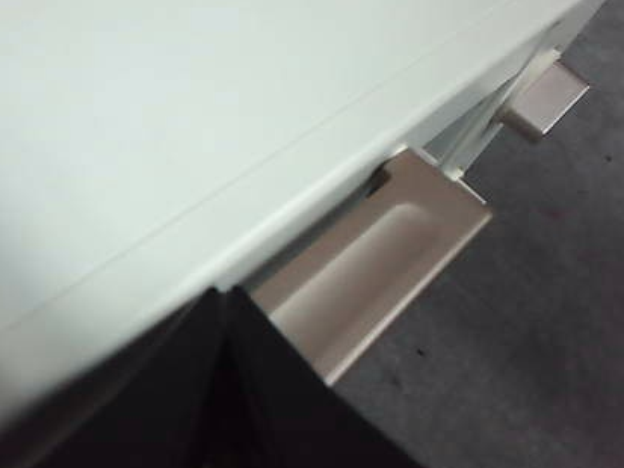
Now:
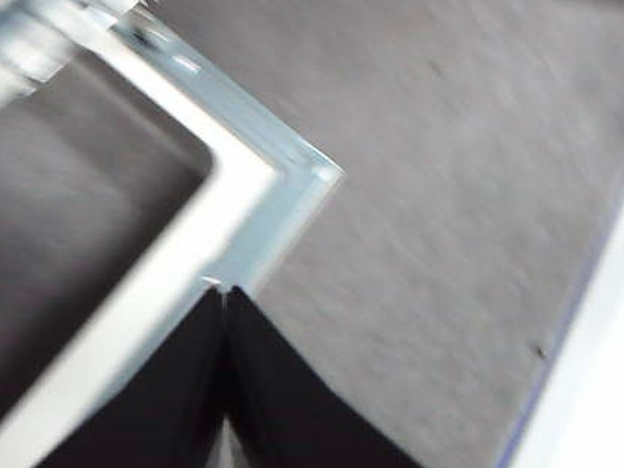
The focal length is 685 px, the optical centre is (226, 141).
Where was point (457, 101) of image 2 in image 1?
out of view
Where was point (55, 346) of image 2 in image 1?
out of view
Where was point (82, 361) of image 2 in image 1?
out of view
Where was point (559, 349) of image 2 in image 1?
out of view
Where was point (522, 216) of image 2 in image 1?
out of view
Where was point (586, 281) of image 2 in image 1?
out of view
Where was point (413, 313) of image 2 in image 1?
out of view
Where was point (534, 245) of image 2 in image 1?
out of view
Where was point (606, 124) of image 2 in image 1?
out of view
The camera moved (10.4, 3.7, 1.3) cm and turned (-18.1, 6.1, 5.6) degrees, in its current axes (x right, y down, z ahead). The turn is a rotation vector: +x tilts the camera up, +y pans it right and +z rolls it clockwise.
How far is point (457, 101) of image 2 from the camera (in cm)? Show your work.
In image 1: out of view, so can't triangulate
Estimated depth ≈ 41.3 cm
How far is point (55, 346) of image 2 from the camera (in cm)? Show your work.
In image 1: out of view, so can't triangulate
Estimated depth ≈ 29.4 cm
